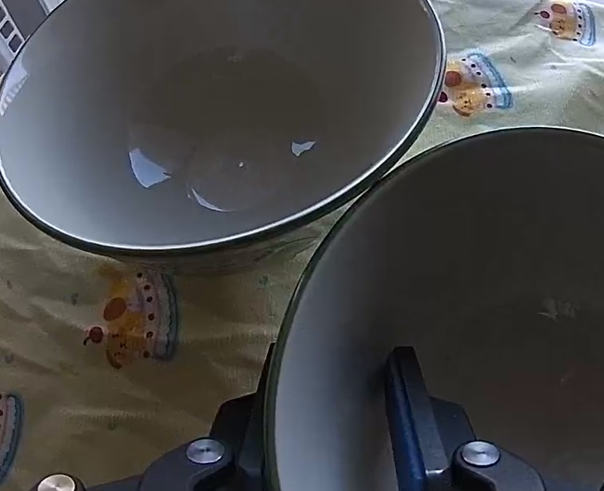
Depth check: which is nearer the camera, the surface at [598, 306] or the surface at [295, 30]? surface at [598, 306]
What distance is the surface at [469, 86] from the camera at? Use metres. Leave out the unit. 0.198
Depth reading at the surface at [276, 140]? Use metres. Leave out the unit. 0.160
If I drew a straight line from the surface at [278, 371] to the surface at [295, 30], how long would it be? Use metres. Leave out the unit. 0.118
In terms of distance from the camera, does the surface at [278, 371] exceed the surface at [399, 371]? No.
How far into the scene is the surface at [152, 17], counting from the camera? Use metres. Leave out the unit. 0.151
